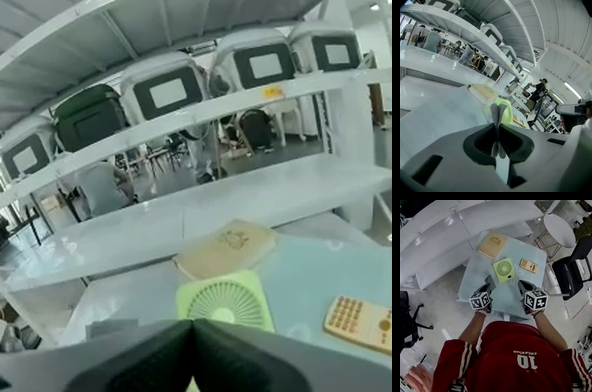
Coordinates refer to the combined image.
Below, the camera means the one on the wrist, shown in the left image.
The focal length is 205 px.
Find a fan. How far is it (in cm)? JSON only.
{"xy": [226, 300], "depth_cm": 29.0}
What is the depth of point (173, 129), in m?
0.562
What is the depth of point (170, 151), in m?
4.188
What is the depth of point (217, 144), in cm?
228.3
